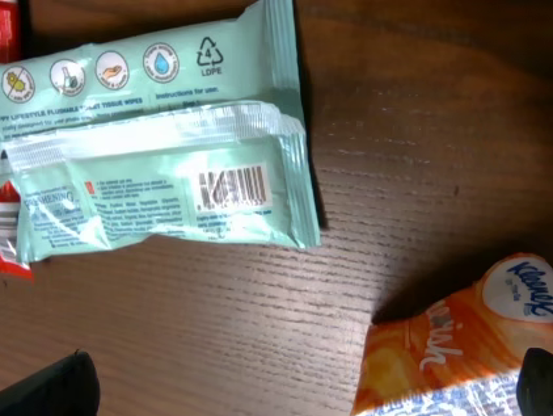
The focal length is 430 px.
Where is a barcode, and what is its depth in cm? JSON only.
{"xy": [229, 189], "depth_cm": 15.3}
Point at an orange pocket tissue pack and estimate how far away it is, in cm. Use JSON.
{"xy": [437, 408], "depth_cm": 11.9}
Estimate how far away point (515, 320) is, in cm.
11.9
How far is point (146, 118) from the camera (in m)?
0.148
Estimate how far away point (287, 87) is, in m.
0.145
